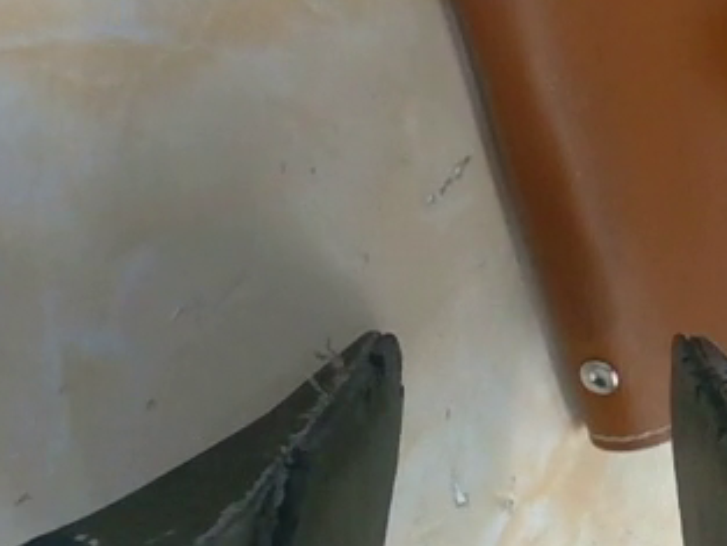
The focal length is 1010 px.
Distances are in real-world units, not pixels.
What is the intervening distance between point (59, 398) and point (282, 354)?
3.0 cm

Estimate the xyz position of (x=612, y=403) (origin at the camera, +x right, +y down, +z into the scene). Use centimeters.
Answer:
(4.3, 2.3, 17.1)

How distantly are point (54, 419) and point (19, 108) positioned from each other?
0.038 meters

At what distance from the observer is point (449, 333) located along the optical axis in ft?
0.535

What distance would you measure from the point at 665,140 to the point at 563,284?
0.030 m

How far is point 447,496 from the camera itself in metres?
0.166

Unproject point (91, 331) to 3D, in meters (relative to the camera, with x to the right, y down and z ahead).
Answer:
(-0.033, 0.007, 0.132)

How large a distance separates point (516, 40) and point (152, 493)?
0.089 metres

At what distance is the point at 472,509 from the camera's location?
0.556 ft

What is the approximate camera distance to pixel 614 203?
0.525ft

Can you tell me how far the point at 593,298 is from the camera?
0.164 metres

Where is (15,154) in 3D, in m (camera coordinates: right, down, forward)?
(-0.040, -0.014, 0.124)

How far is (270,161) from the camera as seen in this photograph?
142 millimetres

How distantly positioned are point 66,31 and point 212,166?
24 millimetres

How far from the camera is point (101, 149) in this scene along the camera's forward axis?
5.10 inches

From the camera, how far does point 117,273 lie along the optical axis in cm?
13.3

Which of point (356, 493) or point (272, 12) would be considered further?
point (272, 12)

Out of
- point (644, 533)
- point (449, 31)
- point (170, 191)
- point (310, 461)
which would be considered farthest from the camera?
point (644, 533)

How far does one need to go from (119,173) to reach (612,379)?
0.289ft

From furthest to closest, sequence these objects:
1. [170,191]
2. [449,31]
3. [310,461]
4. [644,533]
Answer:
[644,533] > [449,31] > [170,191] > [310,461]

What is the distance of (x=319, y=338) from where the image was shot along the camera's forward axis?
150 mm

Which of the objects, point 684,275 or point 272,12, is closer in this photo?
point 272,12
